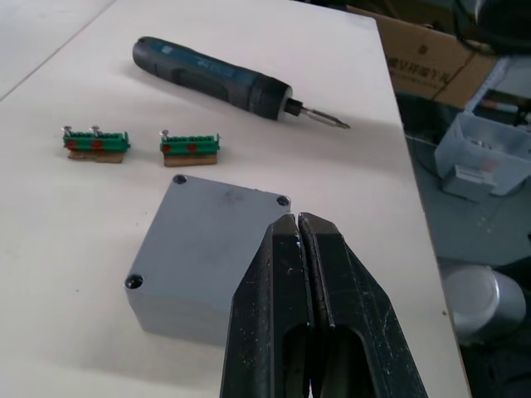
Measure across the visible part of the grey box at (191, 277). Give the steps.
Actual size ≈ 9.1 cm
Opposite edges: (164, 334), (235, 186)
Size in pixels = √((235 - 164)² + (334 - 186)²) = 164 px
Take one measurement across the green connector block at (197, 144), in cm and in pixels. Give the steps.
Actual size ≈ 4.7 cm
Opposite edges: (160, 146), (218, 144)
Size in pixels = √((218 - 160)² + (146 - 144)²) = 58 px
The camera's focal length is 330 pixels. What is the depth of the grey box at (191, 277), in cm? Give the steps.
Depth = focal length · actual size / size in pixels = 330 · 9.1 / 164 = 18.3 cm
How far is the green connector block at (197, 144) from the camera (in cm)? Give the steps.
Depth = focal length · actual size / size in pixels = 330 · 4.7 / 58 = 26.7 cm
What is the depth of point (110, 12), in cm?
42.1
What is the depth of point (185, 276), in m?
0.153
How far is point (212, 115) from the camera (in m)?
0.318
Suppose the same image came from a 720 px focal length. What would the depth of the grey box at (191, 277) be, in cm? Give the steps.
Depth = focal length · actual size / size in pixels = 720 · 9.1 / 164 = 40.0 cm
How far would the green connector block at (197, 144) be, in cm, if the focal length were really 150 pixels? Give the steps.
Depth = focal length · actual size / size in pixels = 150 · 4.7 / 58 = 12.2 cm
